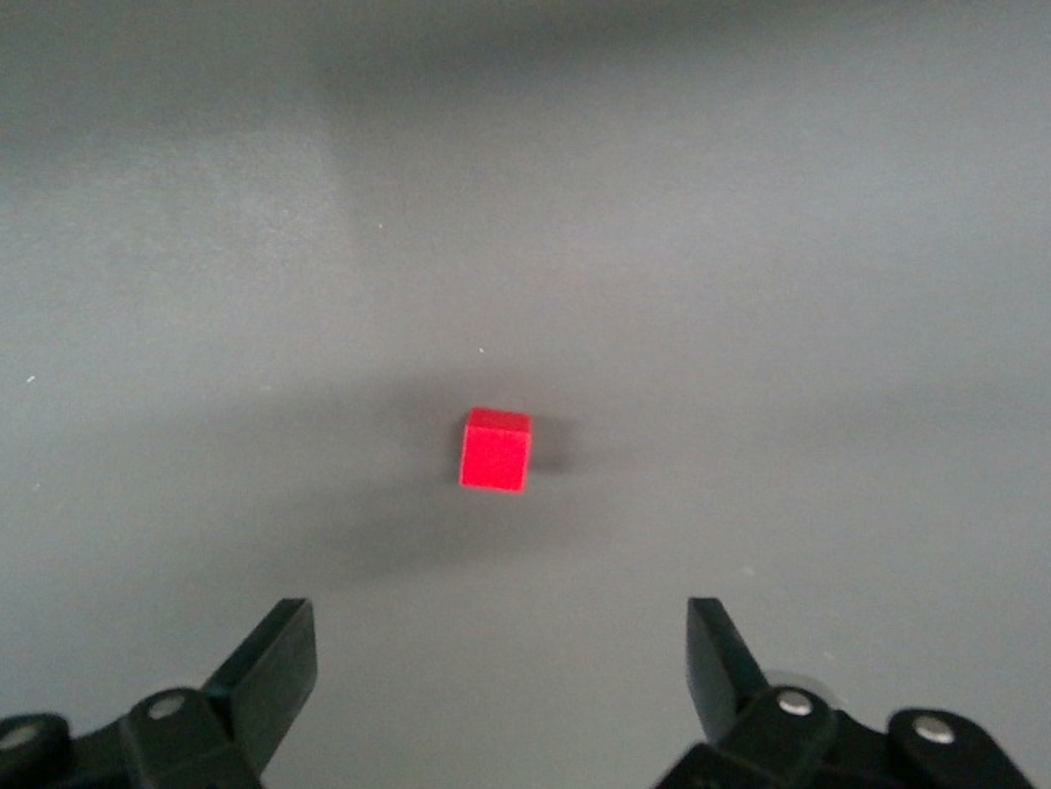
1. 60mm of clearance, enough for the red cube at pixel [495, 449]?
yes
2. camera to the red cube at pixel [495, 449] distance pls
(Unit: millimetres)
342mm
